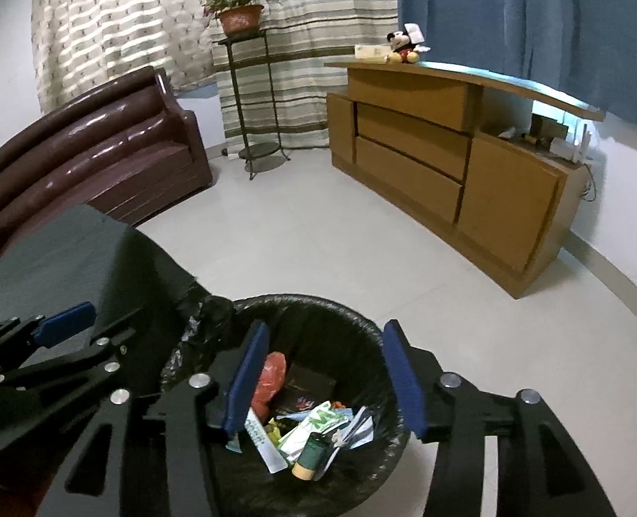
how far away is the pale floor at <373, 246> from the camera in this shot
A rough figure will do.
~1087mm
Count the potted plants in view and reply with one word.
One
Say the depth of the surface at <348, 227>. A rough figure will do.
~1198mm
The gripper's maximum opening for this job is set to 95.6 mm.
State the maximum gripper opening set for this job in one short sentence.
The maximum gripper opening is set to 95.6 mm.
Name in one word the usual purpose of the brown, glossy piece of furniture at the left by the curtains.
Sitting
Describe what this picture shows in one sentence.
A robot's or hand-held gripper's black and blue fingers are over a black-lined bin holding some rubbish, in a room with a maroon sofa, a wooden desk, curtains and a potted plant on a stand.
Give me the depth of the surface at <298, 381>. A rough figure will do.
~286mm
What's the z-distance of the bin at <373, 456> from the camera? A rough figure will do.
~178mm
